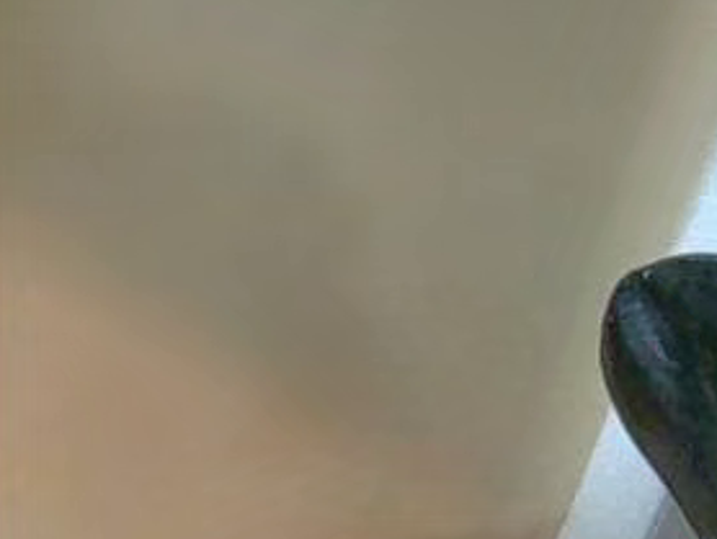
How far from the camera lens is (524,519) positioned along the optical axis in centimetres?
96.7

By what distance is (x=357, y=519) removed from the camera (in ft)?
2.876

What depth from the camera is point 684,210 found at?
0.796 m

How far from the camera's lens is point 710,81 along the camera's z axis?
727 mm

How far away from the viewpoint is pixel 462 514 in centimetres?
92.8

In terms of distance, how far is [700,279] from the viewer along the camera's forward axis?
98mm
